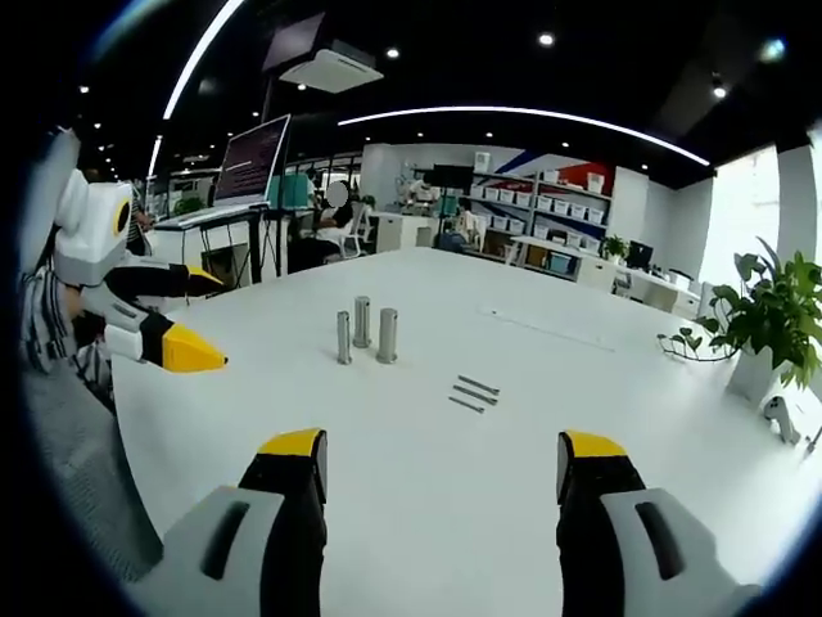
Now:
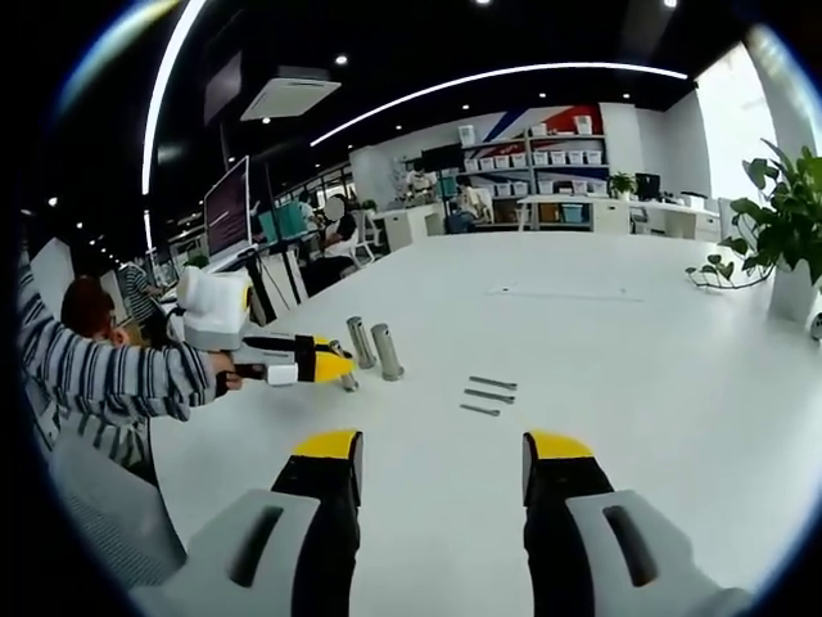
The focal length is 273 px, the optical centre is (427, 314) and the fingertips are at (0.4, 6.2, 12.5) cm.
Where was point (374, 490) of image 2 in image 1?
[363, 456]
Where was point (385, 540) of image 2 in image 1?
[366, 513]
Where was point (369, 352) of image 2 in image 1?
[366, 333]
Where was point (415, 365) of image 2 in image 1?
[410, 354]
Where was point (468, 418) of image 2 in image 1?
[454, 411]
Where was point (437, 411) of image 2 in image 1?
[425, 400]
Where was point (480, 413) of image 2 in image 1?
[467, 407]
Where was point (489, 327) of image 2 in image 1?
[478, 339]
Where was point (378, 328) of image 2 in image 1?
[387, 311]
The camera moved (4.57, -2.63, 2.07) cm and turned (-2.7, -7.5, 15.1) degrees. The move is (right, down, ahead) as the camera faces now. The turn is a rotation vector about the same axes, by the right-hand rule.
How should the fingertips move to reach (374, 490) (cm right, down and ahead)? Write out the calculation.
In image 1: (363, 456)
Lens distortion: too large to triangulate
Estimated depth ≈ 17.5 cm
Right of the camera ≈ -4.1 cm
Down from the camera ≈ 13.6 cm
From the fingertips = (right, down, depth) - fingertips = (-4.1, 13.6, 17.5) - (0.4, 6.2, 12.5) = (-4.5, 7.4, 5.0) cm
Is that point where the fingertips would close? no
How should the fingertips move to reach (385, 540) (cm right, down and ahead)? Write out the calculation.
In image 1: (366, 513)
Lens distortion: too large to triangulate
Estimated depth ≈ 13.4 cm
Right of the camera ≈ -2.8 cm
Down from the camera ≈ 15.2 cm
From the fingertips = (right, down, depth) - fingertips = (-2.8, 15.2, 13.4) - (0.4, 6.2, 12.5) = (-3.2, 9.0, 0.9) cm
Is that point where the fingertips would close? no
